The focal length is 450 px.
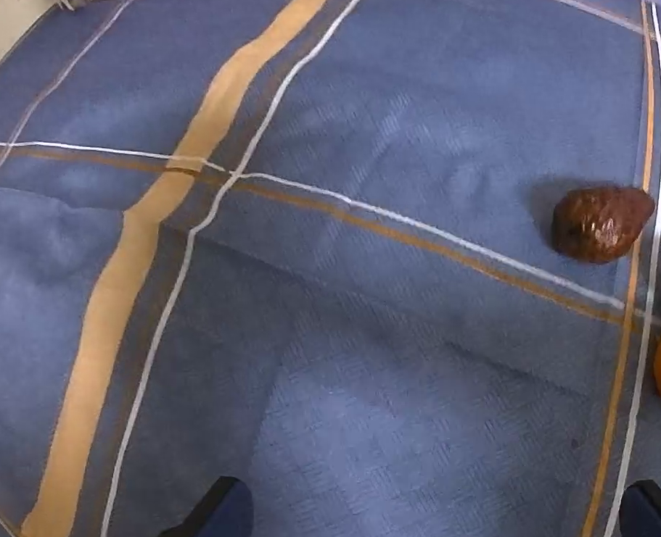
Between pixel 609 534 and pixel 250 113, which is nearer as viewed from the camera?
pixel 609 534

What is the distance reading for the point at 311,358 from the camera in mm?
168

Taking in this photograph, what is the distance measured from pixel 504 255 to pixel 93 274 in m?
0.194

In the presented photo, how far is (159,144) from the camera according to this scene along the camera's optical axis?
0.764ft

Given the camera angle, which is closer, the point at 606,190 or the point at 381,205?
the point at 606,190

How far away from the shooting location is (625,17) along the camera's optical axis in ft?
0.778

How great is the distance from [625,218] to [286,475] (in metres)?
0.165

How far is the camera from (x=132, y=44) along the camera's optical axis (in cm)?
29.5

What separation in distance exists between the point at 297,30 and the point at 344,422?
0.767 ft

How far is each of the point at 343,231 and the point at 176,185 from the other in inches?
3.69

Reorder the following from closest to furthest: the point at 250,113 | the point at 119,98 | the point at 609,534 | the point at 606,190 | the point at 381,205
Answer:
the point at 609,534 → the point at 606,190 → the point at 381,205 → the point at 250,113 → the point at 119,98

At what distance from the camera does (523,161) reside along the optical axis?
0.190 metres

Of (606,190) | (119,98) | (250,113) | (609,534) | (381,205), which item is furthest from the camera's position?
(119,98)

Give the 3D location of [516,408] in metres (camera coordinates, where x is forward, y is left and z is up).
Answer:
(0.147, -0.067, -0.051)

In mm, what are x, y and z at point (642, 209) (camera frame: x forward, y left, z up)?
(154, -129, 31)

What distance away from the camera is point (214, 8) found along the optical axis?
0.293 metres

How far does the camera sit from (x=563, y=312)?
0.158 metres

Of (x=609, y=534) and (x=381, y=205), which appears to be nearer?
(x=609, y=534)

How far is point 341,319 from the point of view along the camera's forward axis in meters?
0.172

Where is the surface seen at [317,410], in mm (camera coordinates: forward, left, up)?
(159, 6, -52)

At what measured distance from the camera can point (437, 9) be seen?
0.250m

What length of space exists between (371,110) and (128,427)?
7.27 inches

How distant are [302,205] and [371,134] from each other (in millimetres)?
49
